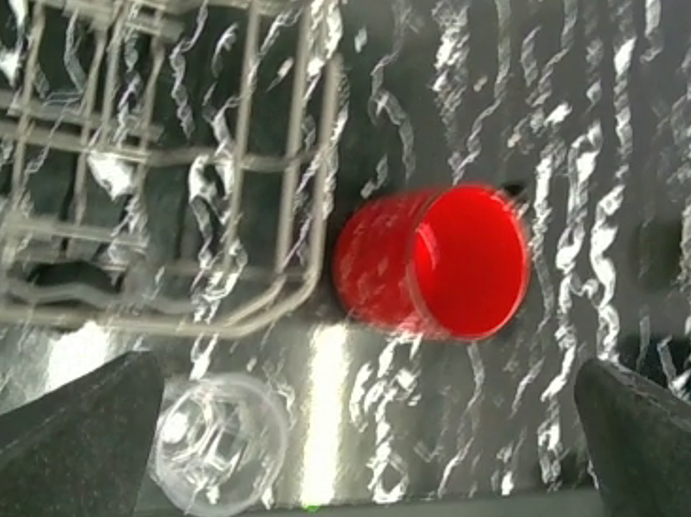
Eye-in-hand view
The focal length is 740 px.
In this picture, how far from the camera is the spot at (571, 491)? About 562 mm.
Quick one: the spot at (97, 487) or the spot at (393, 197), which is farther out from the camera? The spot at (393, 197).
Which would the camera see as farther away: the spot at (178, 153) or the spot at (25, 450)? The spot at (178, 153).
